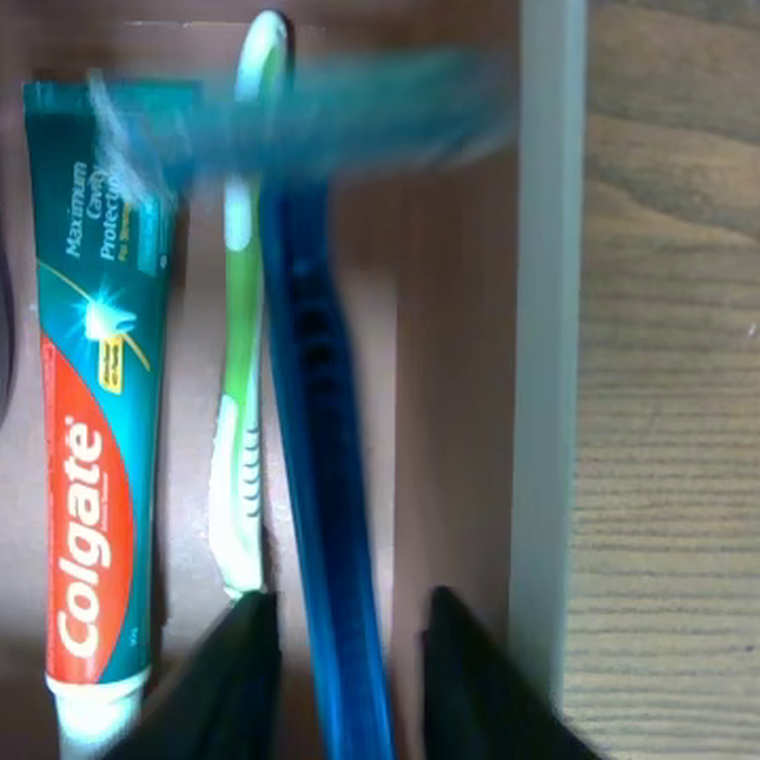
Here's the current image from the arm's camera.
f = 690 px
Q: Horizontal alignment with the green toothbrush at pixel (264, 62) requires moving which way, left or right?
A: Left
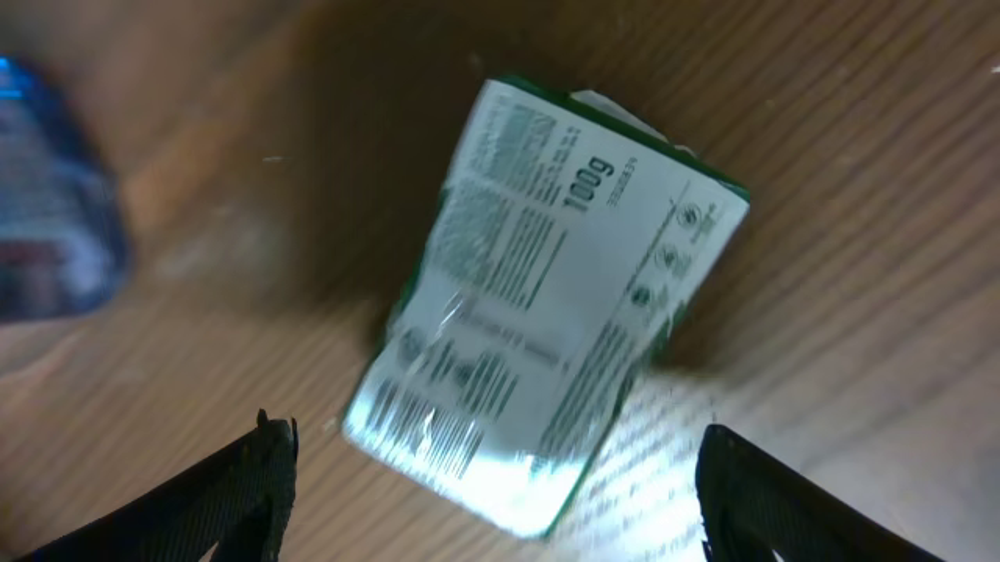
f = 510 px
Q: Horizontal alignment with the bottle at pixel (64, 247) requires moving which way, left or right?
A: Left
